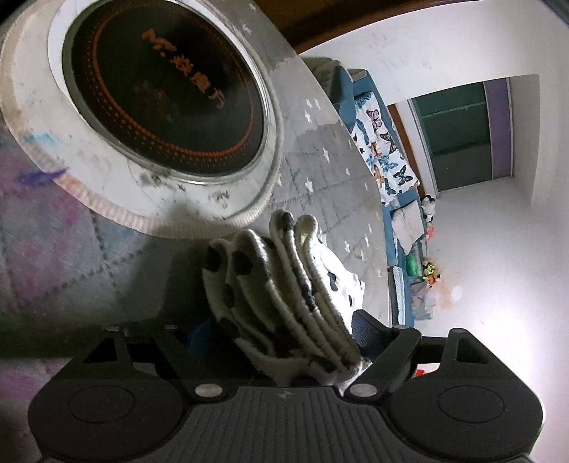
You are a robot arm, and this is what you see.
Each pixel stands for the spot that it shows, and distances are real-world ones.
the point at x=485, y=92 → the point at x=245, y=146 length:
3.45 m
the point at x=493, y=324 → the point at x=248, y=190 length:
3.32 m
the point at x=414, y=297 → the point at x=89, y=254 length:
3.18 m
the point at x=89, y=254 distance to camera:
0.11 m
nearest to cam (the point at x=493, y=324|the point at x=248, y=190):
The point at x=248, y=190
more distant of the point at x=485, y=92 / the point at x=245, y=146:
The point at x=485, y=92
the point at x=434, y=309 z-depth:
2.87 m
